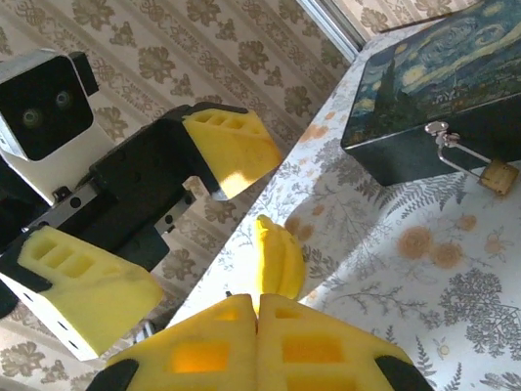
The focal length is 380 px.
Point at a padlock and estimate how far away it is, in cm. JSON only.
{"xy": [499, 175], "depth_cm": 36.5}
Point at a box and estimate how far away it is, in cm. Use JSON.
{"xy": [481, 71], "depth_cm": 36.7}
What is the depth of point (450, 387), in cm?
30.5
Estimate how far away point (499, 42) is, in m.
0.37
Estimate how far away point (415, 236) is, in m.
0.42
